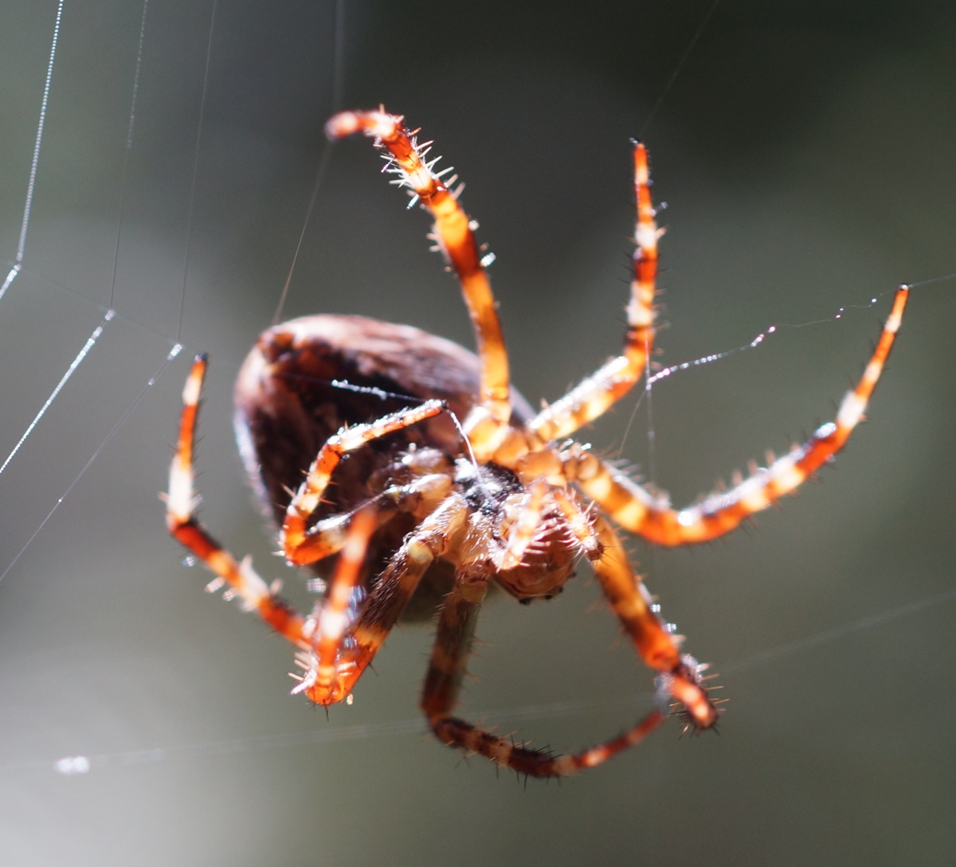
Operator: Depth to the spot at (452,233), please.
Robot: 3.5 centimeters.
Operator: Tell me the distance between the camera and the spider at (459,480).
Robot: 3.7 centimeters.
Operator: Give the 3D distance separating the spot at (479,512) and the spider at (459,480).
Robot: 0.2 centimeters.
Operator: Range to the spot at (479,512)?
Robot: 3.6 centimeters.
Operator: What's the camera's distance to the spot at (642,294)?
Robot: 3.7 centimeters.
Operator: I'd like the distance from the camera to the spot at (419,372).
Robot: 3.8 centimeters.
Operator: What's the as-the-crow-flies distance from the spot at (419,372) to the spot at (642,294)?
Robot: 0.9 centimeters.
